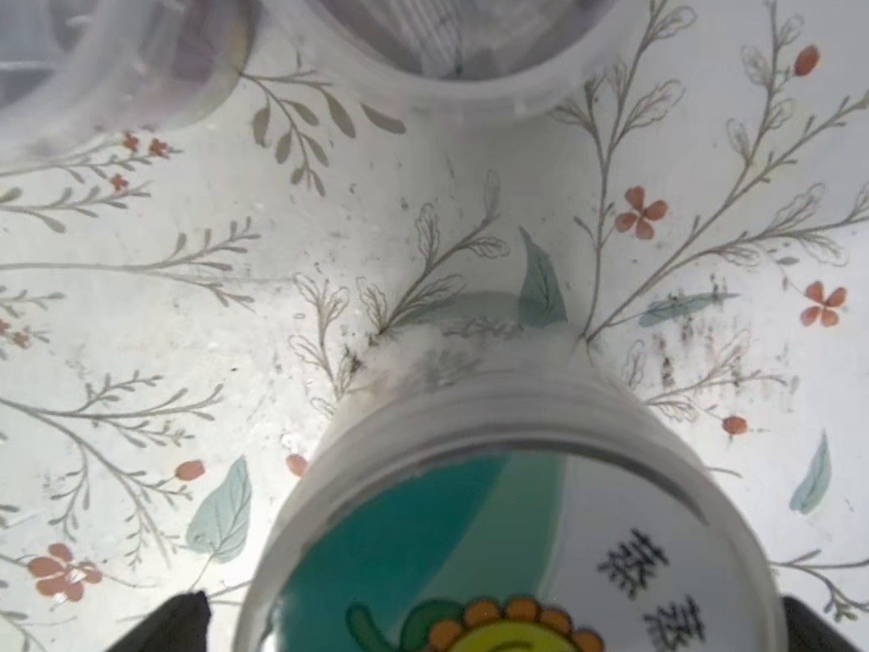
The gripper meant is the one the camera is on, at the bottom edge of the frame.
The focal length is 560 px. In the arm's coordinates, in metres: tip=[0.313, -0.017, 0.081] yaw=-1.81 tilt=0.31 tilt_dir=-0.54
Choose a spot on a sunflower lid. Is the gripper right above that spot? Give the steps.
Sunflower lid: pixel (512, 649)
Going straight down, the gripper lands at: (495, 632)
Offset right in the picture: about 0.001 m
Offset up in the picture: about 0.010 m, ignoring height (the point only appears below the landing spot because of the viewpoint)
Picture right, in the arm's axes = (cos(yaw), sin(yaw)) = (cos(-1.81), sin(-1.81)) = (-0.237, -0.972)
Picture up, in the arm's axes = (-sin(yaw), cos(yaw)) = (0.972, -0.237)
Move = offset right * picture right + offset up * picture up = 0.001 * (-0.237, -0.972) + 0.010 * (0.972, -0.237) = (0.009, -0.003) m
Goal = tip + move = (0.313, -0.017) + (0.009, -0.003) = (0.322, -0.020) m
Length of the move = sqrt(0.009^2 + (-0.003)^2) = 0.009 m
Lined up (within 0.02 m)? 0.009 < 0.02, so yes
